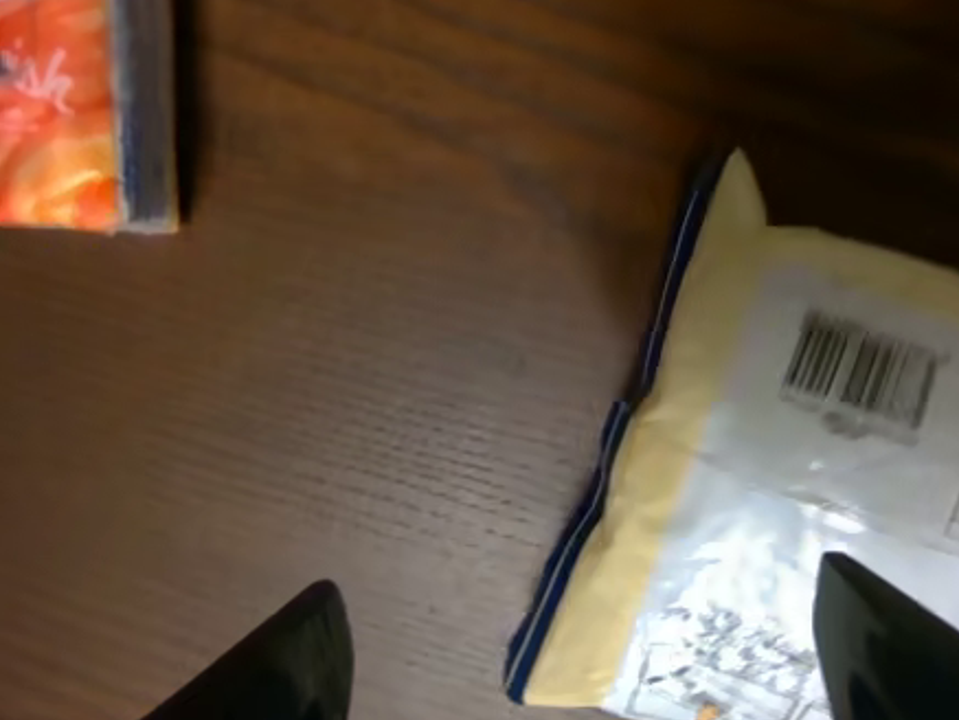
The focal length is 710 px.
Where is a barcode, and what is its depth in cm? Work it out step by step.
Pixel: (856, 367)
Opposite edges: (797, 347), (930, 392)
Size in pixels = sqrt((930 - 797)**2 + (392 - 347)**2) = 140 px
True size ~ 2.6 cm
Distance = focal length * true size / size in pixels = 710 * 2.6 / 140 = 13.2 cm
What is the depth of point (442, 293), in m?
0.18
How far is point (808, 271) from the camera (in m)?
0.14
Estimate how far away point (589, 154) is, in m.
0.17
